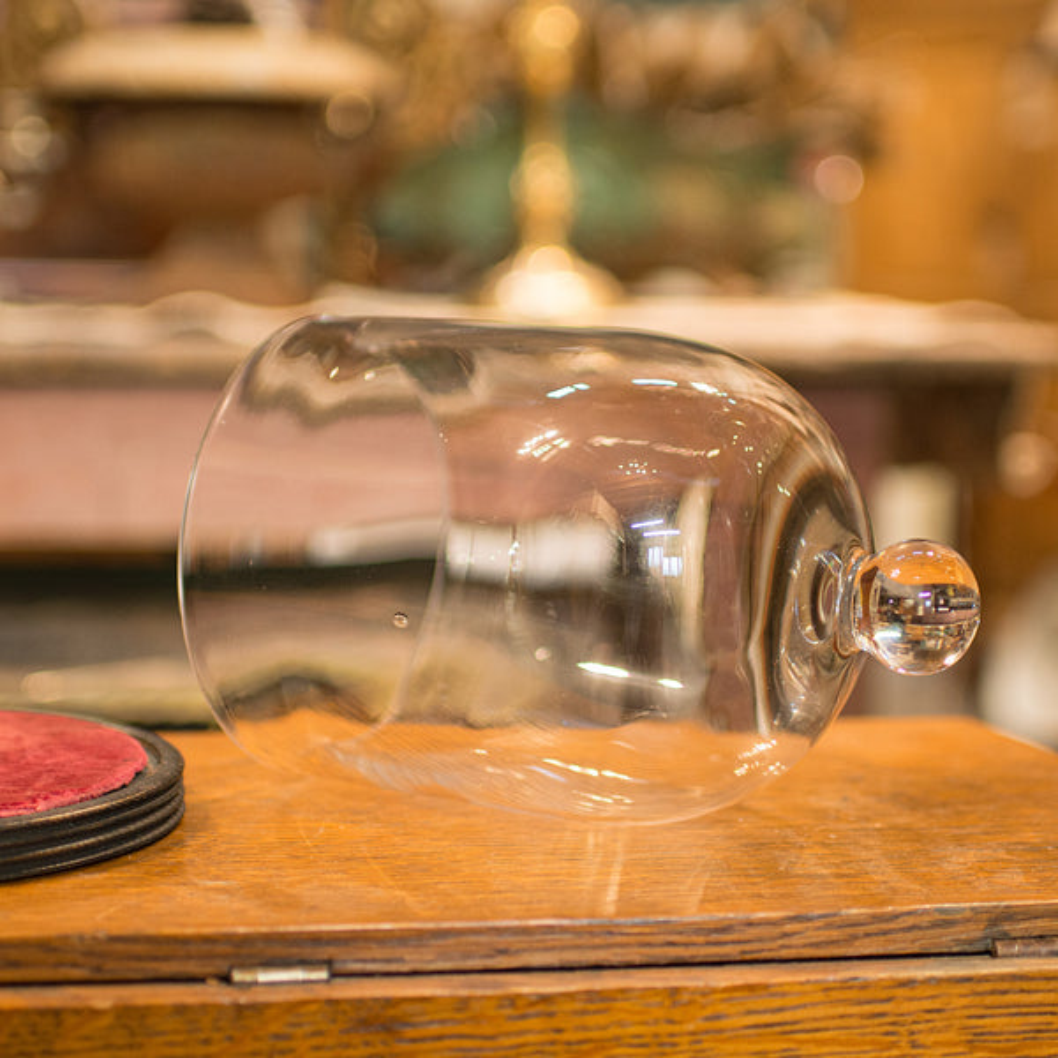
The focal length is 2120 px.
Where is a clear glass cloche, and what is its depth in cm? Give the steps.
Location: (540, 565)
Edge pixels: (187, 529), (977, 614)
Apparent size = √((977 - 187)² + (614 - 529)²) = 795 px
Actual size ≈ 28.0 cm
Distance from the camera = focal length × actual size / apparent size = 2120 × 28.0 / 795 = 74.7 cm
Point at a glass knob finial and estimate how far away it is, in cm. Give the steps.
Location: (914, 607)
Edge pixels: (886, 549), (944, 669)
Apparent size = √((944 - 886)² + (669 - 549)²) = 133 px
Actual size ≈ 4.4 cm
Distance from the camera = focal length × actual size / apparent size = 2120 × 4.4 / 133 = 70.1 cm
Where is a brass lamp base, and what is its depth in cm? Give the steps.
Location: (549, 286)
Edge pixels: (485, 283), (619, 290)
Apparent size = √((619 - 485)² + (290 - 283)²) = 134 px
Actual size ≈ 11.2 cm
Distance from the camera = focal length × actual size / apparent size = 2120 × 11.2 / 134 = 177.2 cm
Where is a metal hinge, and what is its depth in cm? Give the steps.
Location: (281, 974)
Edge pixels: (228, 976), (328, 972)
Apparent size = √((328 - 228)² + (976 - 972)²) = 100 px
Actual size ≈ 3.0 cm
Distance from the camera = focal length × actual size / apparent size = 2120 × 3.0 / 100 = 63.6 cm
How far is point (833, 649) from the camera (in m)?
0.717
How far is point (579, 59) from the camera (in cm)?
196.9
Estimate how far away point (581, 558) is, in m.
0.725
